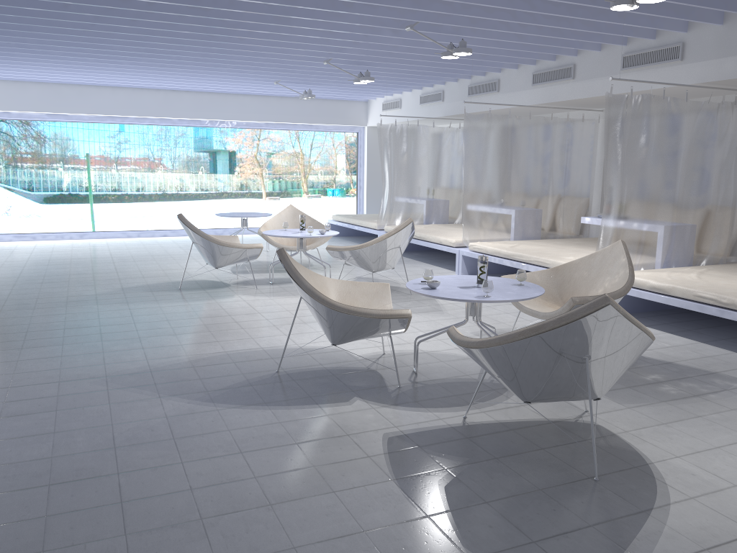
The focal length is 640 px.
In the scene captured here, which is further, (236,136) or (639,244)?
(236,136)

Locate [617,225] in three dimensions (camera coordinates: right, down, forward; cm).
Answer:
(212, -44, 541)

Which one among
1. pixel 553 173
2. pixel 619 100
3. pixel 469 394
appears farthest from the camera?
pixel 553 173

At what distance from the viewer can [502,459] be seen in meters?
2.75

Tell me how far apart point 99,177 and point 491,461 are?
11.1 metres

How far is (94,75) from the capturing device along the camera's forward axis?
9.12m

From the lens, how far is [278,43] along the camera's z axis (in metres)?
6.65

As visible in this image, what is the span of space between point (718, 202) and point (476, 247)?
2.41m

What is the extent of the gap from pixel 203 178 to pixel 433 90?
5295 mm

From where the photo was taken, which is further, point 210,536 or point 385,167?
point 385,167

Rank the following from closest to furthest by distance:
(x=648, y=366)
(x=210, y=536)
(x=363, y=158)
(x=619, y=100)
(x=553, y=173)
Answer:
1. (x=210, y=536)
2. (x=648, y=366)
3. (x=619, y=100)
4. (x=553, y=173)
5. (x=363, y=158)

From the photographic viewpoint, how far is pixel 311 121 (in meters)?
11.6

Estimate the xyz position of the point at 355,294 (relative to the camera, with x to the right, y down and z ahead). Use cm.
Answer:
(-9, 12, 420)

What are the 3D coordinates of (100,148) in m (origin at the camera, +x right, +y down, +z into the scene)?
(-5.00, -2.38, 11.89)

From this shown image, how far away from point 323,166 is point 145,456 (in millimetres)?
11429

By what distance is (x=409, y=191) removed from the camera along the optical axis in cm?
951

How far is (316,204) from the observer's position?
1380cm

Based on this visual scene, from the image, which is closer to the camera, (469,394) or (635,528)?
(635,528)

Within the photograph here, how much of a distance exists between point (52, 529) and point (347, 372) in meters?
1.97

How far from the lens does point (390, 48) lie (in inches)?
268

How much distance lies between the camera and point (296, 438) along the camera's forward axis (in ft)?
9.63

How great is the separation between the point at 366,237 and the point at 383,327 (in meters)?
7.84

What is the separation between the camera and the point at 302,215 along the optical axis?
6831mm
